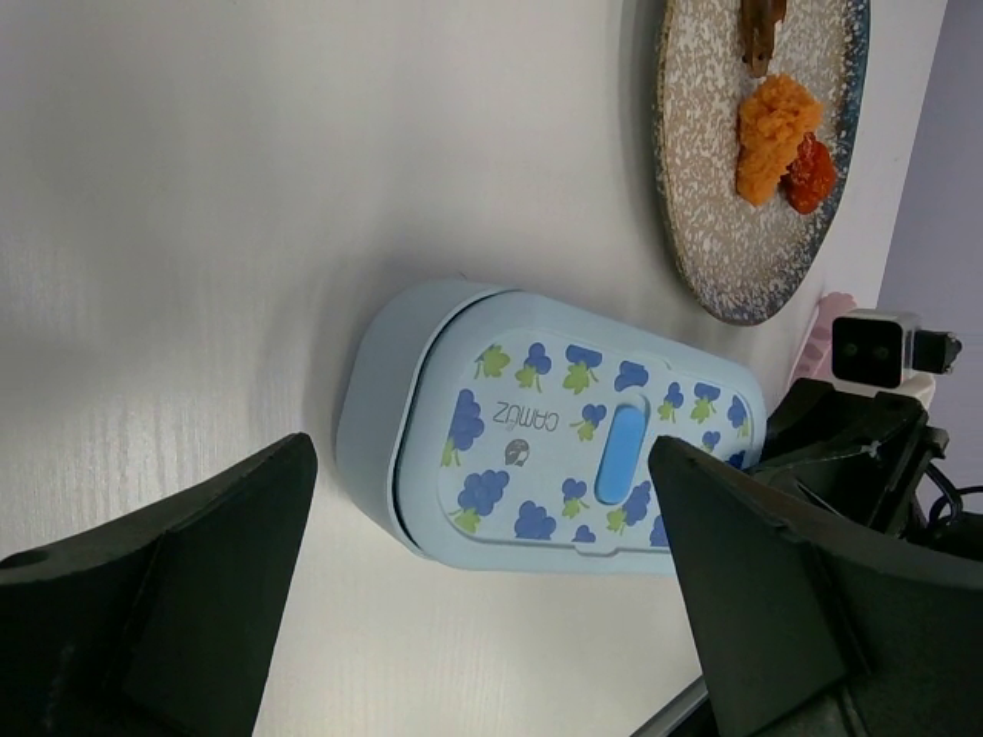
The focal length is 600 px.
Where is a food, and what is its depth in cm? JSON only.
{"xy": [779, 114], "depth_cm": 33.0}
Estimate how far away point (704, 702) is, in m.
0.55
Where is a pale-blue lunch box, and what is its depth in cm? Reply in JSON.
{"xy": [507, 413], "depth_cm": 20.9}
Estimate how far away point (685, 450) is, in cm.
13.2
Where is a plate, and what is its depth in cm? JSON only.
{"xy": [745, 257], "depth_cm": 39.8}
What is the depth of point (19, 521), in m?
0.16
